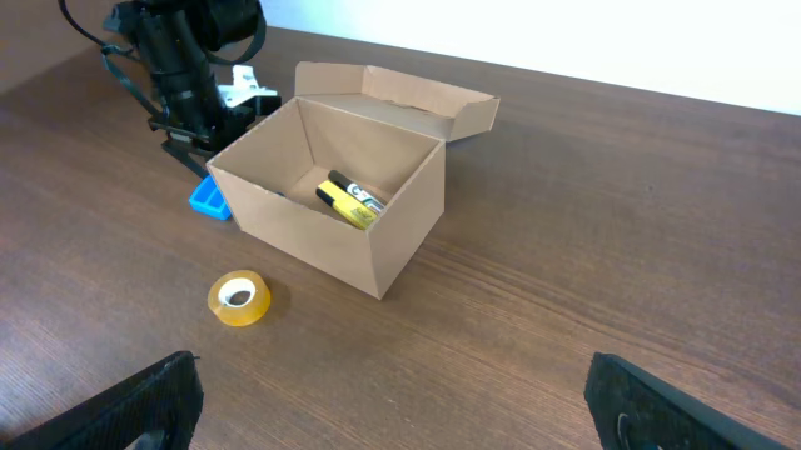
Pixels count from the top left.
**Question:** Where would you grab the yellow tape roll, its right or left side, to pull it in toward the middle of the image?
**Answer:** right

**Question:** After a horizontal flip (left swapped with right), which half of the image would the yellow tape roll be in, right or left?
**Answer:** right

